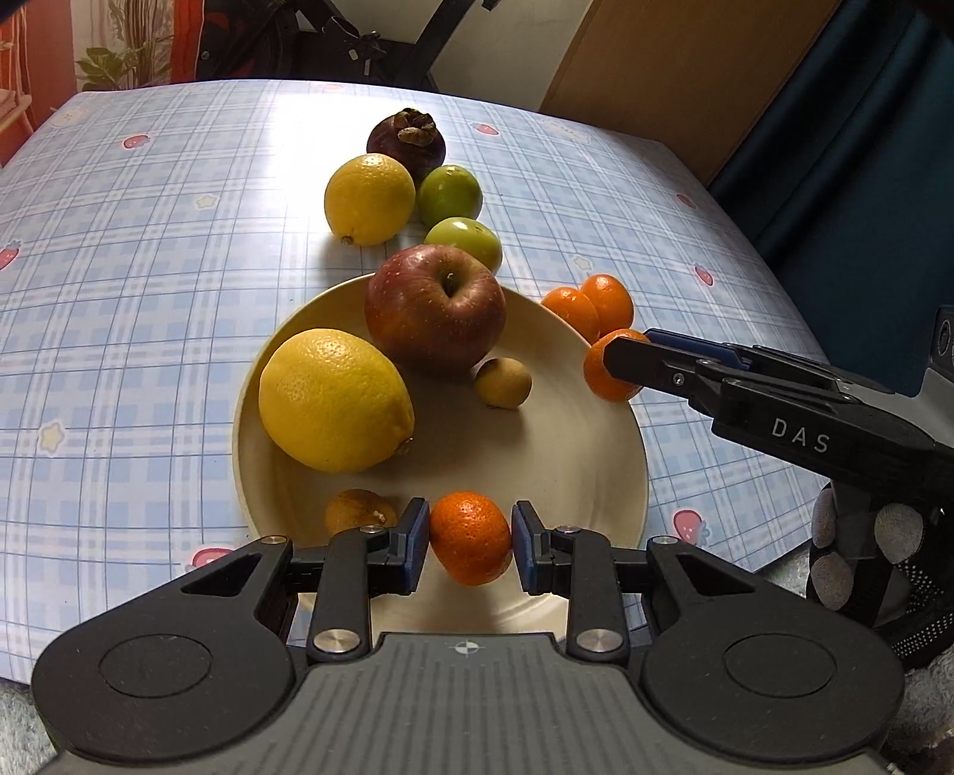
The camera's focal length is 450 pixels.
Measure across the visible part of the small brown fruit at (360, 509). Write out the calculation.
True span ~ 2.9 cm
Edge pixels: (324, 515), (394, 504)
Span in the image = sqrt((394 - 324)**2 + (515 - 504)**2) = 71 px
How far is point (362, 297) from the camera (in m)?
0.220
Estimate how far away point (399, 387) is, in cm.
17.1
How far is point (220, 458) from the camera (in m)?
0.181
